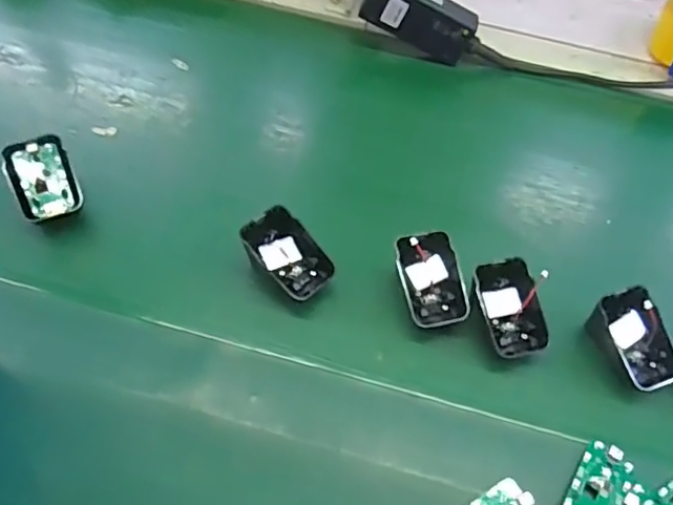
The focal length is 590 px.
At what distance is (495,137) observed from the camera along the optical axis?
0.744 meters

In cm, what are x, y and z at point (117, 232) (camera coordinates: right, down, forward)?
(-20.0, -1.8, 55.5)

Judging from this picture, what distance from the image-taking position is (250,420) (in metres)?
0.382

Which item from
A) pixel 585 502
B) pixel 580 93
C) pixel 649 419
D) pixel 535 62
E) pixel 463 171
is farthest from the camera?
pixel 463 171

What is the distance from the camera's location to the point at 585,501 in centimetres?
34.8

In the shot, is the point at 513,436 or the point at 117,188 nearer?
the point at 513,436

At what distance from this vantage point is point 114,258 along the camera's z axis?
0.552m

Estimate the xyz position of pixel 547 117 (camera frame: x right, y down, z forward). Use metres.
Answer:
(0.267, -0.171, 0.720)

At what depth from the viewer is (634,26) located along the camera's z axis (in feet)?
2.198

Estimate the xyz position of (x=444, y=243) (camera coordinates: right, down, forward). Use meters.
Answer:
(0.082, -0.007, 0.435)

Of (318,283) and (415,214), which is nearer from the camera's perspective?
(318,283)

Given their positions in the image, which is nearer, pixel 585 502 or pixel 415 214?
pixel 585 502

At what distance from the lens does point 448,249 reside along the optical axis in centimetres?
43.4

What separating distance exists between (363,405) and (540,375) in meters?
0.141

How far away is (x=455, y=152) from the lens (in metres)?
0.756

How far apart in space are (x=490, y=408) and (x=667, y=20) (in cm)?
49.0

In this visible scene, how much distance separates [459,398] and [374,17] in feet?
1.288

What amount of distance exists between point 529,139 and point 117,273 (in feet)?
1.688

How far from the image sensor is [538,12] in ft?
2.295

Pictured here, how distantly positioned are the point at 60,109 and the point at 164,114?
0.312ft

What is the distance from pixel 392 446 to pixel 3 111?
1.509 feet

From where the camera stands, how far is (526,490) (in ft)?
1.164

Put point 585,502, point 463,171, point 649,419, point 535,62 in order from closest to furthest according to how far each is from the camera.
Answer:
point 585,502 < point 649,419 < point 535,62 < point 463,171
